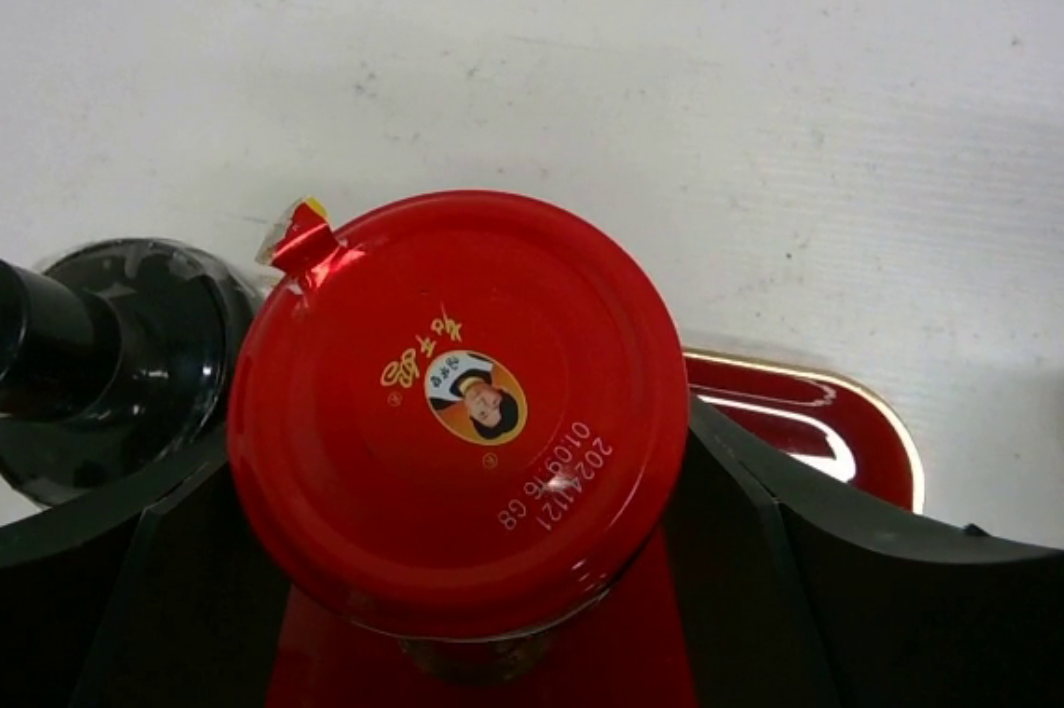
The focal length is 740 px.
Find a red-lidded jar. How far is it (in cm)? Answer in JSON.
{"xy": [459, 405], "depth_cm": 10.0}
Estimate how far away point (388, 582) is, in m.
0.09
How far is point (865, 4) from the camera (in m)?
0.27
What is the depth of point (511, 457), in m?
0.10
